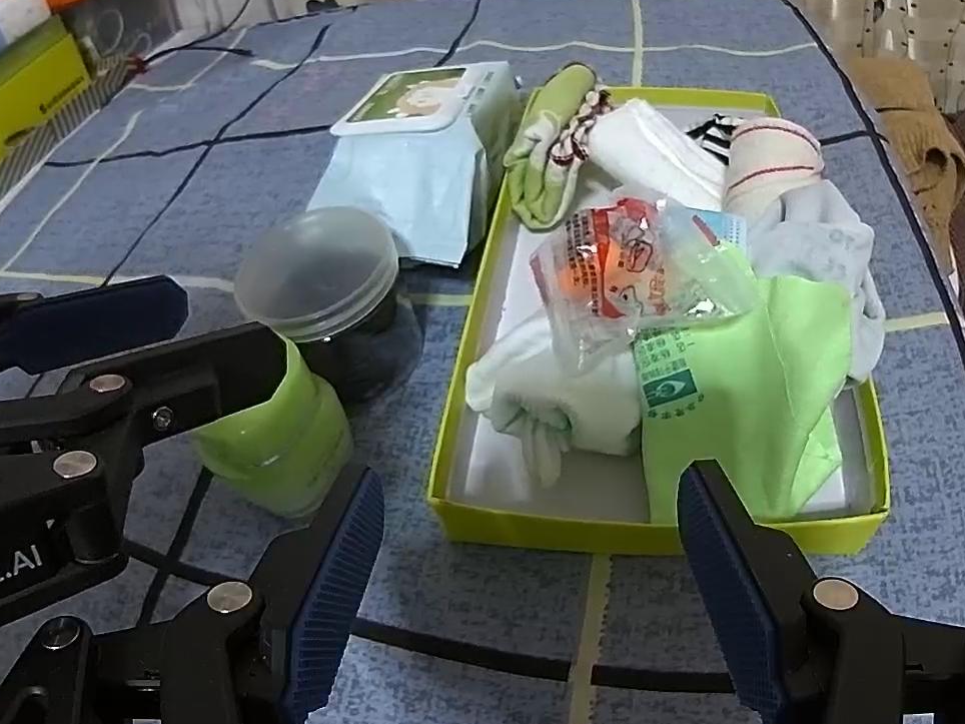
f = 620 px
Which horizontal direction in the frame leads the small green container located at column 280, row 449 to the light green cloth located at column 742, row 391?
right
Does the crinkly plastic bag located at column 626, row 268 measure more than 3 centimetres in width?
yes
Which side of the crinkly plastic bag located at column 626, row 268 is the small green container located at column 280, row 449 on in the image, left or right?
left
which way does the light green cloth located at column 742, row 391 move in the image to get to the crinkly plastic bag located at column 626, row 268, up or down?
up
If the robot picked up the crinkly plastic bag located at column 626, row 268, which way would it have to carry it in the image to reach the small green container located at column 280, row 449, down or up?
down
